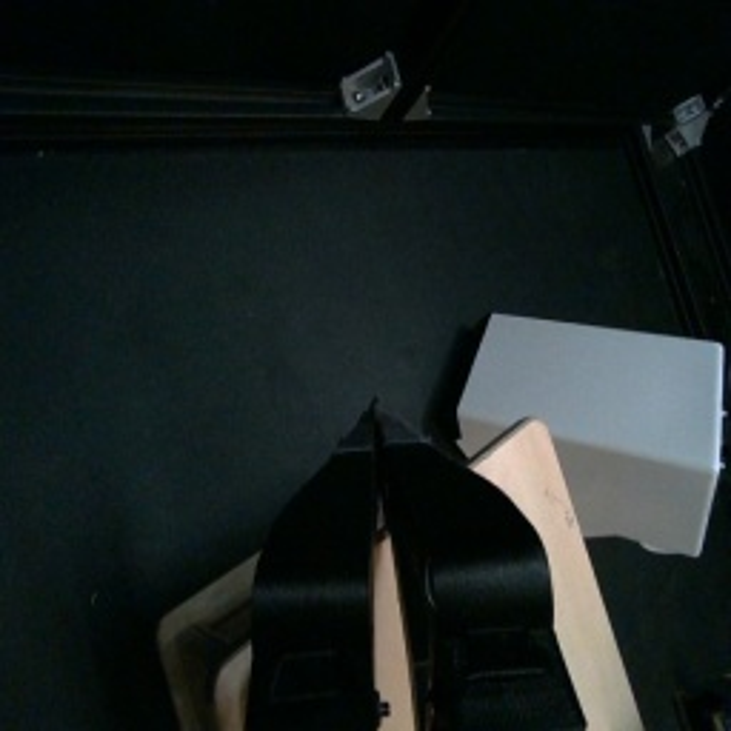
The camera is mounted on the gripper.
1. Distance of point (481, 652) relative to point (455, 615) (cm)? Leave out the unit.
0.6
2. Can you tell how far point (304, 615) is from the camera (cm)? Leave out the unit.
7.0
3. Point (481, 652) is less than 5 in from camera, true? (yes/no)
Yes
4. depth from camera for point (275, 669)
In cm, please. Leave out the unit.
6.9
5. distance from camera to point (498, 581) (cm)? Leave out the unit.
7.2
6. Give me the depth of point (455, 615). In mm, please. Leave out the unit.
71
